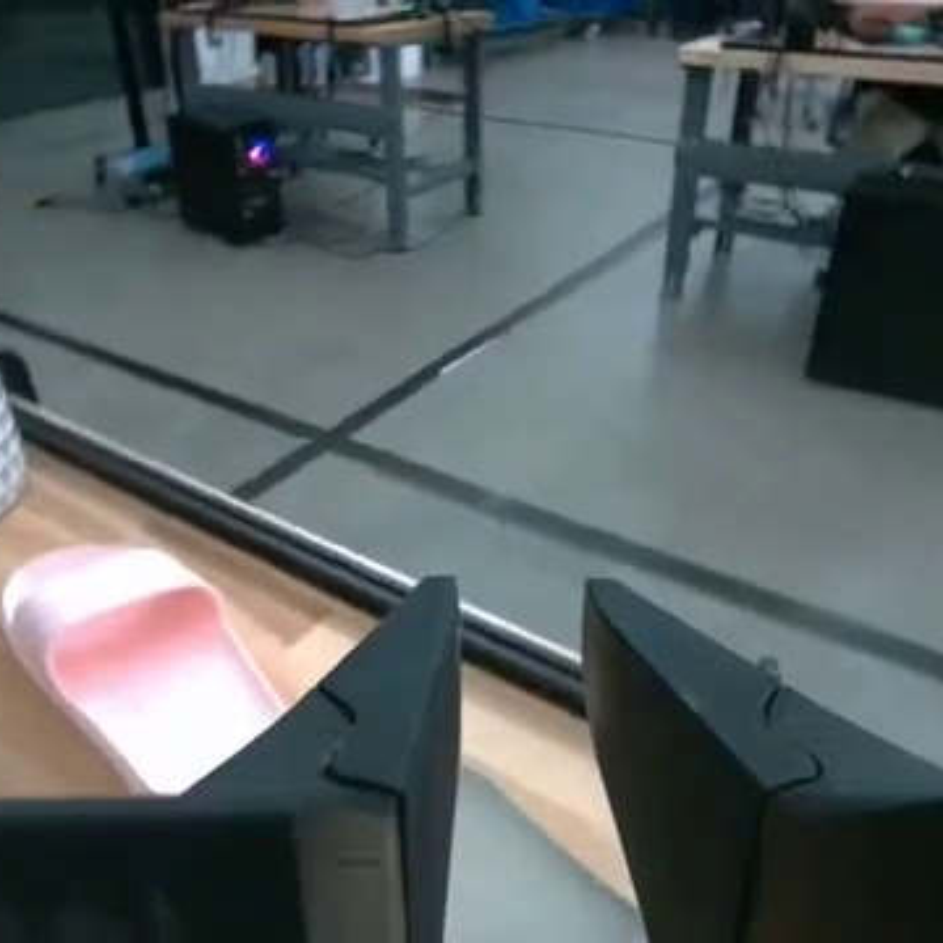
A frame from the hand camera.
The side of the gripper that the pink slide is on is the left.
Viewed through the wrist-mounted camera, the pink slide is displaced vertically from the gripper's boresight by 19.1 centimetres down.
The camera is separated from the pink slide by 45.0 centimetres.
